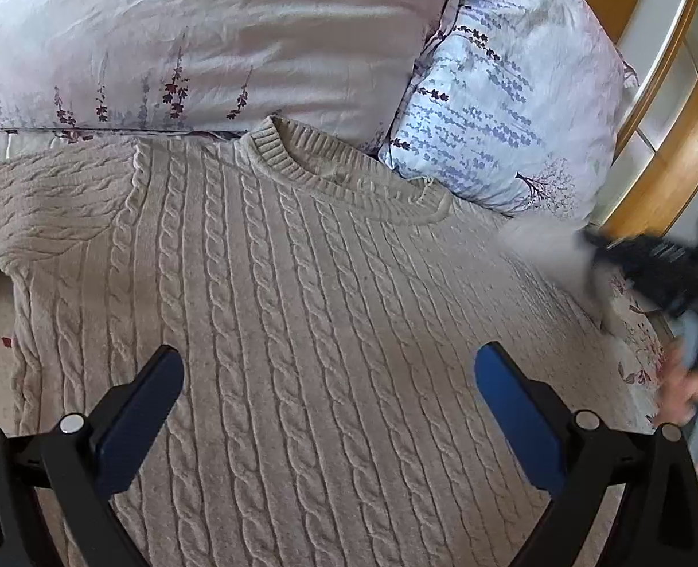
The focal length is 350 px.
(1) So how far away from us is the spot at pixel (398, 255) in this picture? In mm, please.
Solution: 277 millimetres
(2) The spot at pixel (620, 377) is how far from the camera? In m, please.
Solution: 0.286 metres
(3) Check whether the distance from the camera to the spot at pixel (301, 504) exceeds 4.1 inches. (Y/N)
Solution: Y
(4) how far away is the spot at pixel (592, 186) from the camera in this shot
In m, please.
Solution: 0.414 metres
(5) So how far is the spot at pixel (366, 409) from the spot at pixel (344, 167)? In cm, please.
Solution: 23.4 centimetres
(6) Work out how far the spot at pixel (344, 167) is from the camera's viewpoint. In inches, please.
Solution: 12.9 inches
